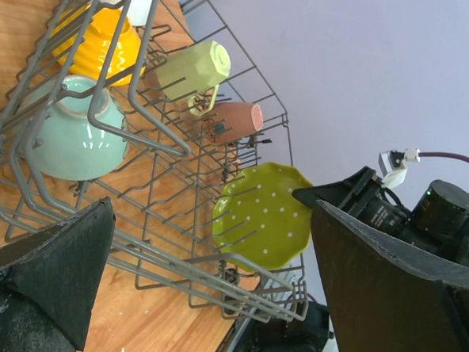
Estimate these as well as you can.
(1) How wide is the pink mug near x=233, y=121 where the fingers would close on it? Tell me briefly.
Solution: Edge to edge, the pink mug near x=233, y=121 spans 7.3cm.
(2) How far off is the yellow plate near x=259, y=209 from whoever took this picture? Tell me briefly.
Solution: From the lens, the yellow plate near x=259, y=209 is about 59.3cm away.
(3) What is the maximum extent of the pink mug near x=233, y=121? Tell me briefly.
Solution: The true length of the pink mug near x=233, y=121, not its pixel size, is 11.8cm.
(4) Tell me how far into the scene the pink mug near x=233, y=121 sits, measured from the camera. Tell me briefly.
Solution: From where the picture was taken, the pink mug near x=233, y=121 is about 65.1cm away.
